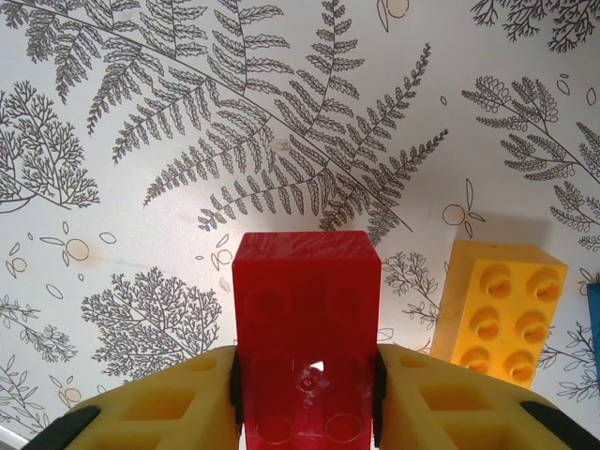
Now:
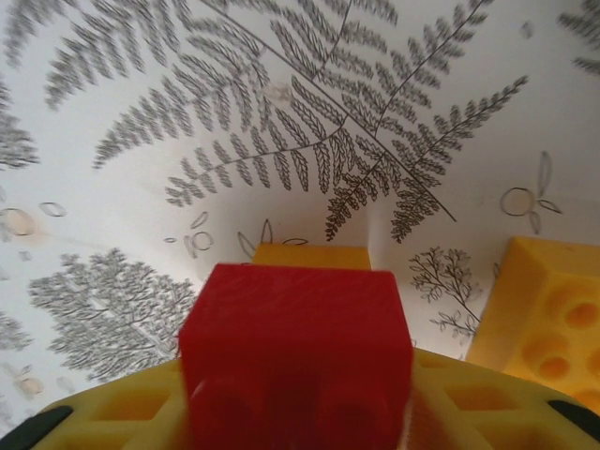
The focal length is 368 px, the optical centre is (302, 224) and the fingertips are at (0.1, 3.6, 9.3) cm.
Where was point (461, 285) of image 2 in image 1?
[422, 280]
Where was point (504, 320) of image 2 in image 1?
[456, 305]
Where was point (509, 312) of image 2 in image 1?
[458, 299]
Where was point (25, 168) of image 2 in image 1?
[88, 207]
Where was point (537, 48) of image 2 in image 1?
[451, 111]
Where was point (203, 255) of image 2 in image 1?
[225, 268]
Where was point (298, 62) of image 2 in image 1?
[294, 125]
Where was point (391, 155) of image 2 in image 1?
[362, 185]
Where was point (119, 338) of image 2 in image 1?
[153, 344]
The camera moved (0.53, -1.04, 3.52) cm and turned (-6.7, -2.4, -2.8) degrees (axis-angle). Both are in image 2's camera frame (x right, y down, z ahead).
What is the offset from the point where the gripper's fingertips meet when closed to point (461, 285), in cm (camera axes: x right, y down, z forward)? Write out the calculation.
Match in image 1: (422, 280)
Lens distortion: small
Corrected for the turn = (422, 280) rotated by (6.7, 2.4, 2.8) degrees = (436, 243)
Parallax in y = 243 - 285 = -42 px
Pixels from centre = 243 - 224 = 19 px
Depth = (focal length · move down - pixels from centre · move ahead) / parallax = (368 · (-1.04) - 19 · 3.52) / (-42) = (-382.72 - 66.88) / (-42) = -449.6 / (-42) = 10.7 cm
Right of the camera = (x - centre x) · depth / focal length = (461 - 302) · 10.7 / 368 = 4.6 cm
Down from the camera = (y - centre y) · depth / focal length = (285 - 224) · 10.7 / 368 = 1.8 cm
From the fingertips = (right, down, depth) - fingertips = (4.6, 1.8, 10.7) - (0.1, 3.6, 9.3) = (4.5, -1.8, 1.4) cm
Would closing now pinch that exact spot? no
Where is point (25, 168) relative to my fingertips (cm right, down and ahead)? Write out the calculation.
Match in image 1: (88, 207)
Lens distortion: small
Corrected for the turn = (88, 207) rotated by (6.7, 2.4, 2.8) degrees = (107, 154)
Parallax in x = 107 - 25 = 82 px
Pixels from centre = 107 - 302 = -195 px
Depth = (focal length · move right - pixels from centre · move ahead) / parallax = (368 · 0.53 - (-195) · 3.52) / 82 = (195.04 - (-686.4)) / 82 = 881.44 / 82 = 10.7 cm
Right of the camera ≈ -8.2 cm
Down from the camera ≈ -1.7 cm
From the fingertips = (right, down, depth) - fingertips = (-8.2, -1.7, 10.7) - (0.1, 3.6, 9.3) = (-8.3, -5.3, 1.4) cm
Would closing now pinch that exact spot? no
